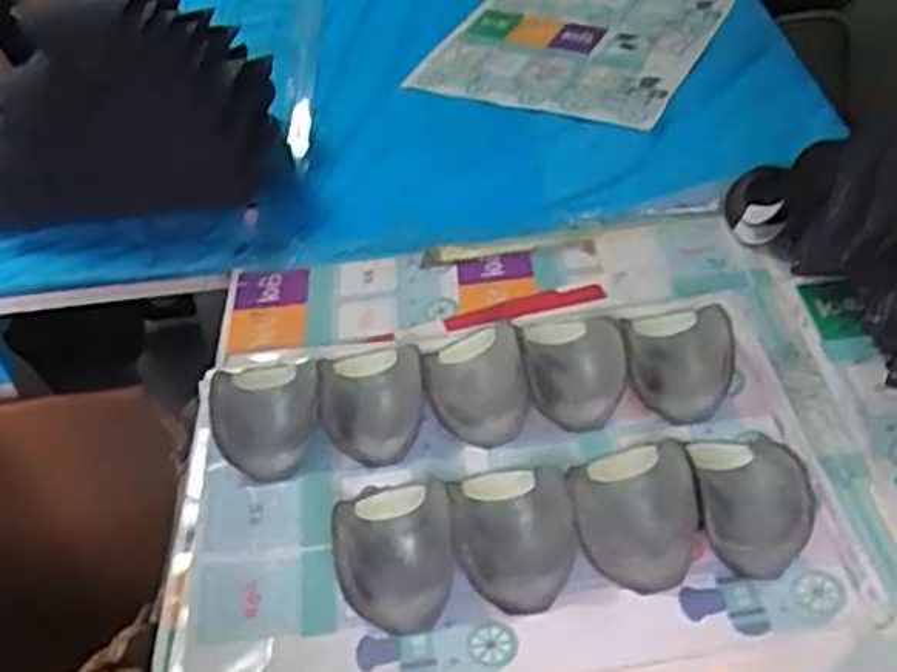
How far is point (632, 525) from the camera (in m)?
0.789
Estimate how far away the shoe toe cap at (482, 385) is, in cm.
91.4
